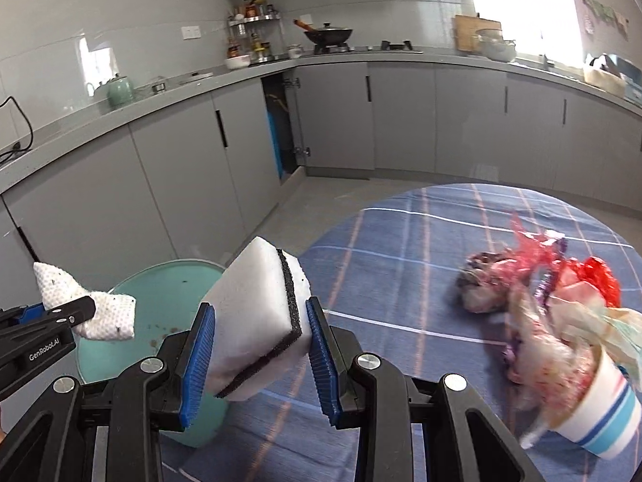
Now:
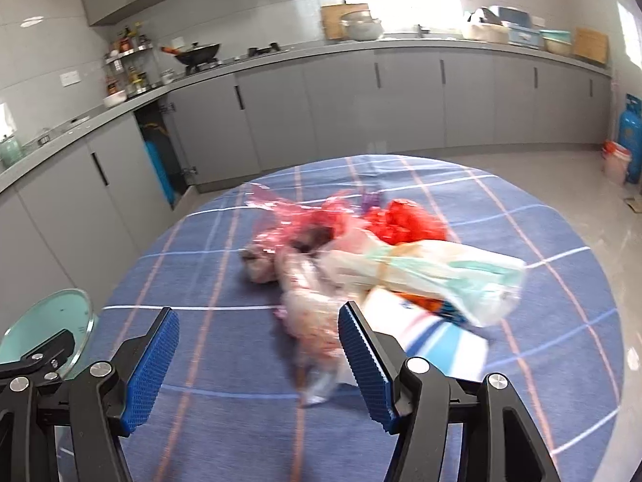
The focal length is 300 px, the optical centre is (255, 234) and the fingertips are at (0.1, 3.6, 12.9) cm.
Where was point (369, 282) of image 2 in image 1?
[590, 338]
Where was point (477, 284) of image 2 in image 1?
out of view
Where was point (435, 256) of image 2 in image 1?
[635, 325]
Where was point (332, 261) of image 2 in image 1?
[568, 311]
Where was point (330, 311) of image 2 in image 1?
[574, 363]
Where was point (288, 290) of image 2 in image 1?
[530, 333]
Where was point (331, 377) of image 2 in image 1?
[549, 426]
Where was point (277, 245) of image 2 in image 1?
[511, 278]
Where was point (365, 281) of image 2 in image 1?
[591, 337]
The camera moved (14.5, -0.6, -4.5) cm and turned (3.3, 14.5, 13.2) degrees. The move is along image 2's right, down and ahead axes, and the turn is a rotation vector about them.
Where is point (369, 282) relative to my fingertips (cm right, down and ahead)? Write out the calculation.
In image 1: (590, 338)
Lens distortion: too large to triangulate
Depth ≈ 19.1 cm
Right of the camera ≈ 7.7 cm
Down from the camera ≈ 3.3 cm
Offset = (right, down, depth) - fingertips = (7.7, 3.3, 19.1) - (0.1, 3.6, 12.9) = (7.6, -0.3, 6.2) cm
Would the fingertips close on that exact spot? no
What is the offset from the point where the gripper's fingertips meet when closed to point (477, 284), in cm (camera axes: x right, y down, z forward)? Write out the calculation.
In image 1: out of view, so can't triangulate
Depth ≈ 14.7 cm
Right of the camera ≈ 13.9 cm
Down from the camera ≈ 3.2 cm
Offset = (right, down, depth) - fingertips = (13.9, 3.2, 14.7) - (0.1, 3.6, 12.9) = (13.8, -0.4, 1.8) cm
Would the fingertips close on that exact spot? no
